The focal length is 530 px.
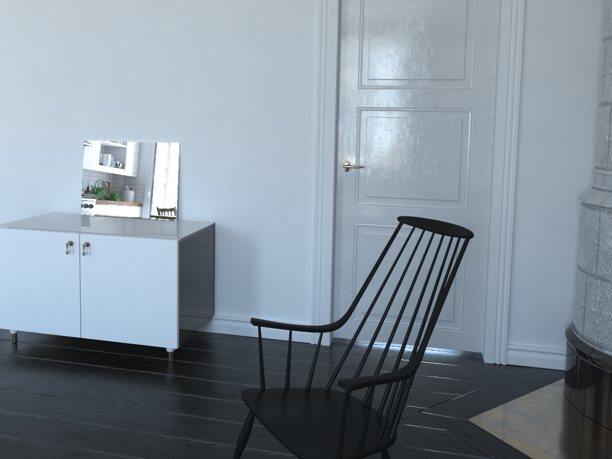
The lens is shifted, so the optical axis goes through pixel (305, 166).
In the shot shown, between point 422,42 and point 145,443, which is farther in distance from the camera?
point 422,42

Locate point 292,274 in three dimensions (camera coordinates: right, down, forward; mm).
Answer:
(-85, 684, 3340)

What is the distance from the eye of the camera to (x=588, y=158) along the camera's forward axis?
9.62 feet

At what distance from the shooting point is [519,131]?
2997mm

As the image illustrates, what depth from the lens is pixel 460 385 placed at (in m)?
2.82

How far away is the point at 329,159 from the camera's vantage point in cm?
321

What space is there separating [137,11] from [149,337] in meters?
2.04

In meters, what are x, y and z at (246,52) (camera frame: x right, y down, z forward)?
(-0.37, -0.72, 3.30)

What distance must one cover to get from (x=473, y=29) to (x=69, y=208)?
9.46 ft

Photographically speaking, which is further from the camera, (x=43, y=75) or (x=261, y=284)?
(x=43, y=75)

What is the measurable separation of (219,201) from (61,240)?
3.11ft

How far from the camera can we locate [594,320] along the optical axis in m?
2.52

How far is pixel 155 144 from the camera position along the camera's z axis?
11.4 feet

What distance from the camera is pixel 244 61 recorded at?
3.30 meters

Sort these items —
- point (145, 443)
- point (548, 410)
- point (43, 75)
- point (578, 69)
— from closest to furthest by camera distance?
point (145, 443)
point (548, 410)
point (578, 69)
point (43, 75)

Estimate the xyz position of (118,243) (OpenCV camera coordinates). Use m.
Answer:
(-1.05, 0.43, 2.95)

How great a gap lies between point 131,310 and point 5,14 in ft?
7.41

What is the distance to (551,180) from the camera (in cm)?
298

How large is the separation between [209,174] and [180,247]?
6.32 m

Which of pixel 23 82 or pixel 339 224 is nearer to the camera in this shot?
pixel 339 224

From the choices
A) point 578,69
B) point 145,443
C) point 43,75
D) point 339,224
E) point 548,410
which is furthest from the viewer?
point 43,75

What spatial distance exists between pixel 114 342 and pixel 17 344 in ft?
1.89

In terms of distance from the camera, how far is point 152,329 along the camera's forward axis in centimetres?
295
